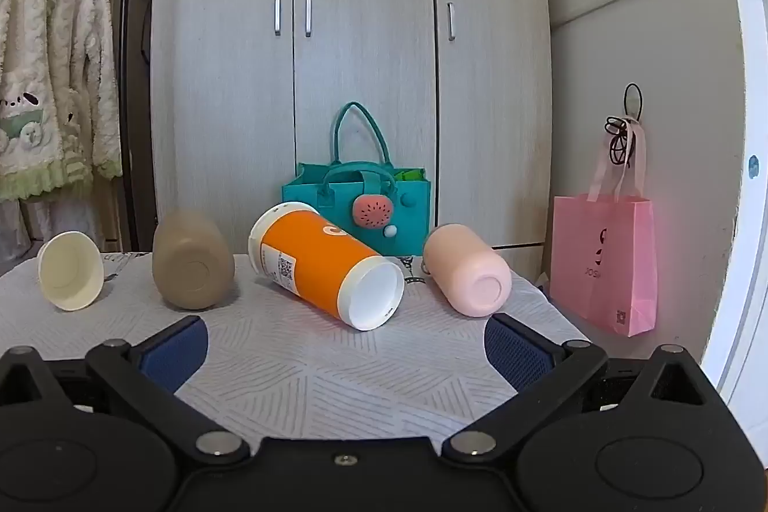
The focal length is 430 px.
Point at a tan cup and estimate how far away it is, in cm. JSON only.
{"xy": [193, 260], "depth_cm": 34.1}
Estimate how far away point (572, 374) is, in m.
0.074
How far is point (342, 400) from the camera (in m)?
0.241
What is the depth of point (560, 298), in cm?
91.4
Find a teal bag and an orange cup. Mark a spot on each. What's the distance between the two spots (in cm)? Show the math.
Teal bag: at (331, 187), depth ≈ 81.3 cm
Orange cup: at (298, 250), depth ≈ 35.6 cm
Difference in the image plane ≈ 9.0 cm
Depth difference = 81.3 - 35.6 = 45.7 cm
Straight-line distance = √(difference in the image plane² + depth difference²) = √(9.0² + 45.7²) = 46.6 cm
